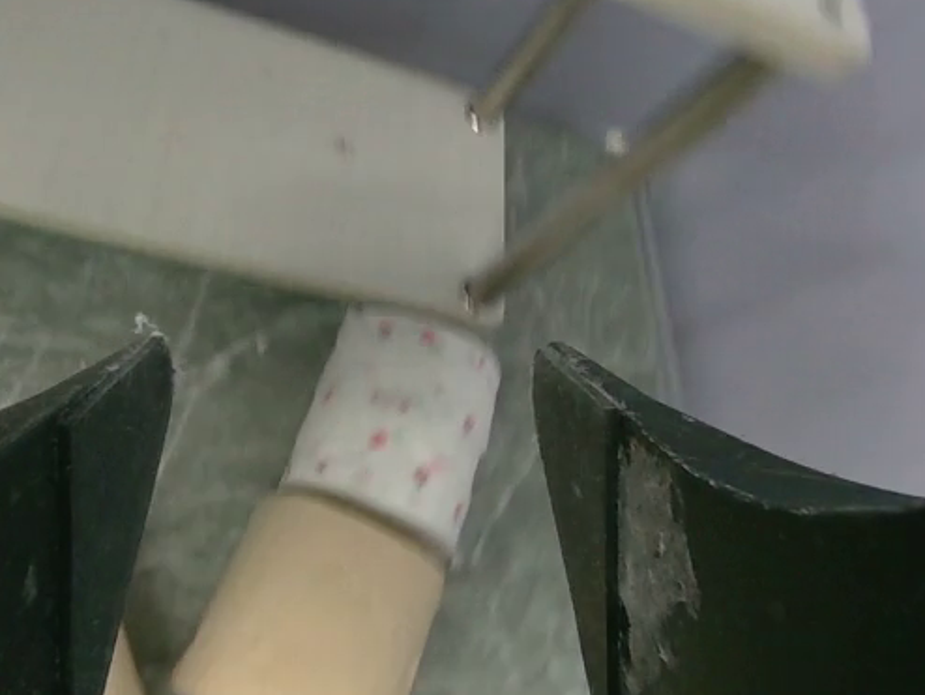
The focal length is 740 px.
width (the white red-specked roll seen at column 396, row 431): 0.109 meters
further back: the tan roll seen at column 302, row 619 or the white red-specked roll seen at column 396, row 431: The white red-specked roll
